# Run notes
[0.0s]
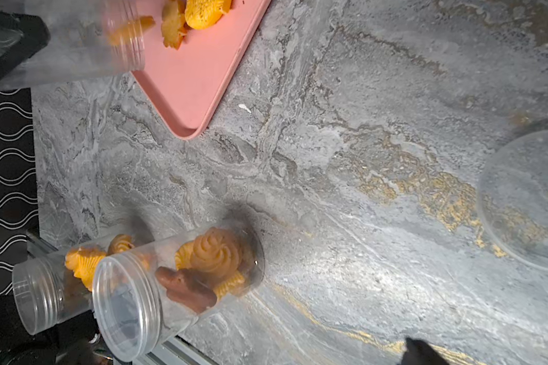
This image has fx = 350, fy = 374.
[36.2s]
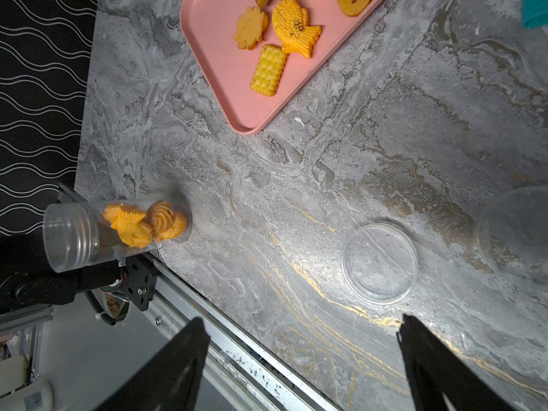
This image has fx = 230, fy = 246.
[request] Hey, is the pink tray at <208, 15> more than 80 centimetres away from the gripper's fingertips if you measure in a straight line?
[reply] no
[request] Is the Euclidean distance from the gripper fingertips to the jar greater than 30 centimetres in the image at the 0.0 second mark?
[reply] no
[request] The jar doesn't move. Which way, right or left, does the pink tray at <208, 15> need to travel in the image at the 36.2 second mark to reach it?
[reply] left
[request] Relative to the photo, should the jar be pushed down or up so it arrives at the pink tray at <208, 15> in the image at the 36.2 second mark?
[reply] up
